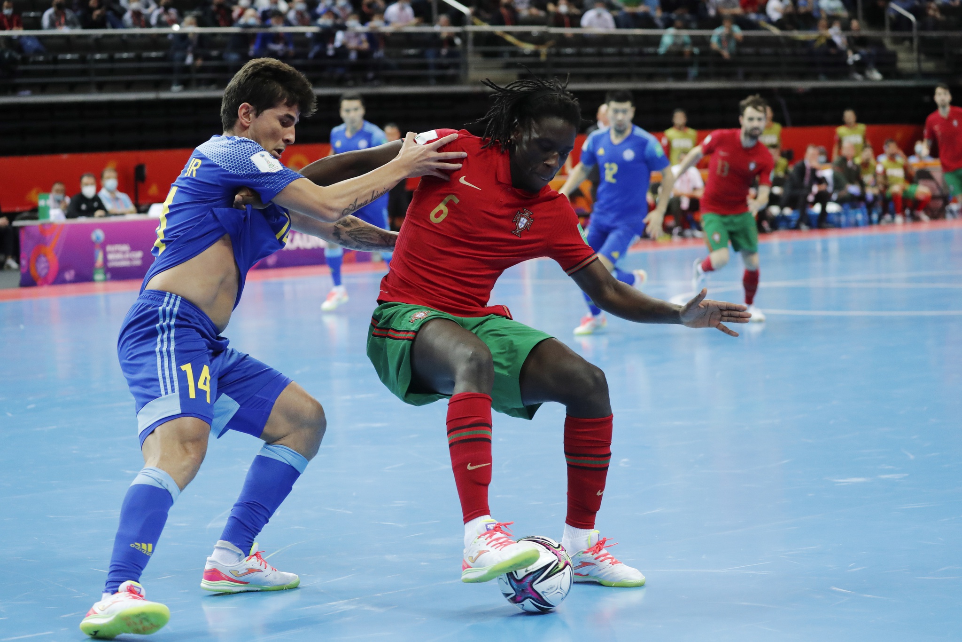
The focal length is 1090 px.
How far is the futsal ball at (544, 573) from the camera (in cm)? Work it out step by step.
Opposite edges: (557, 542), (519, 608)
True size: about 22.7 cm
Apparent size = sqrt((557 - 519)^2 + (608 - 542)^2) = 76 px
Distance from the camera = focal length * true size / apparent size = 1090 * 22.7 / 76 = 325.6 cm
